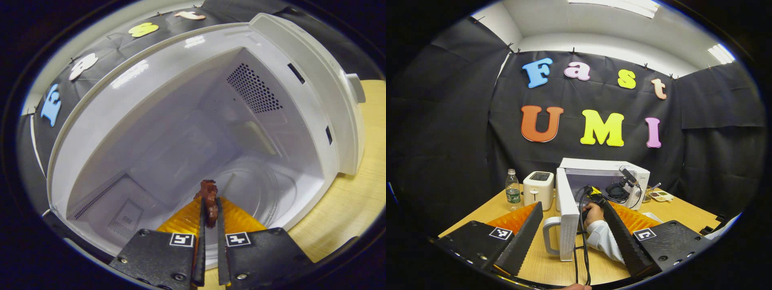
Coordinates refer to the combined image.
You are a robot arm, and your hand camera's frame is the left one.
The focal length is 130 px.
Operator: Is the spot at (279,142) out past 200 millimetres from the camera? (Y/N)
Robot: N
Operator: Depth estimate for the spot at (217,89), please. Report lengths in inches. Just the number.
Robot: 6.0
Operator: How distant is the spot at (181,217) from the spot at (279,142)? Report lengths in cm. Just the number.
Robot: 13.9
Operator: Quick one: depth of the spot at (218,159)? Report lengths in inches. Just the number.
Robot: 12.4
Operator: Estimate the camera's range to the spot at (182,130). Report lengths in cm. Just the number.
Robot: 29.0
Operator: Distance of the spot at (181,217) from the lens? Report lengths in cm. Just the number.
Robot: 9.5
